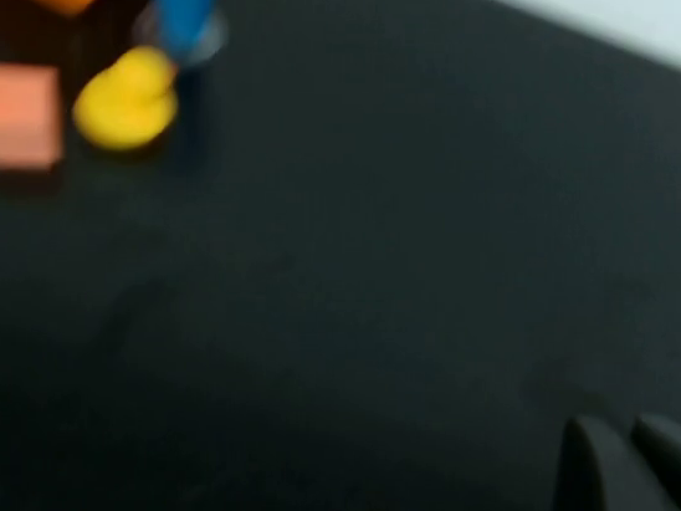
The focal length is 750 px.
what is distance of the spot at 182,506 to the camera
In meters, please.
It's 0.363 meters away.

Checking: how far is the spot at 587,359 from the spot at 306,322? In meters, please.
Close to 0.172 meters.

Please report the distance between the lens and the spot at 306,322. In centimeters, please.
Approximately 42.1 centimeters.

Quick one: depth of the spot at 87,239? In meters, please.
It's about 0.411 meters away.

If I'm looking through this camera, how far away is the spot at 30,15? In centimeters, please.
It's 46.6 centimeters away.

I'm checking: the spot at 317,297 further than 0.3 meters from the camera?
Yes.

